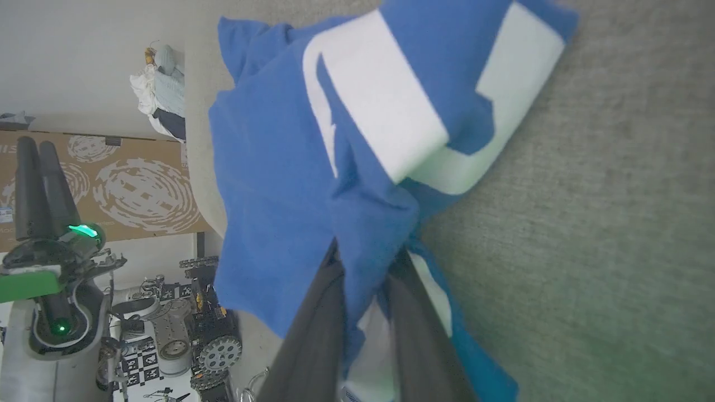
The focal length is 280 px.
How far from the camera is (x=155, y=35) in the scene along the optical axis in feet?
4.846

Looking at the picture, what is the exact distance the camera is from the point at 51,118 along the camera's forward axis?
118.9 cm

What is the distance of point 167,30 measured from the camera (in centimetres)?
149.4
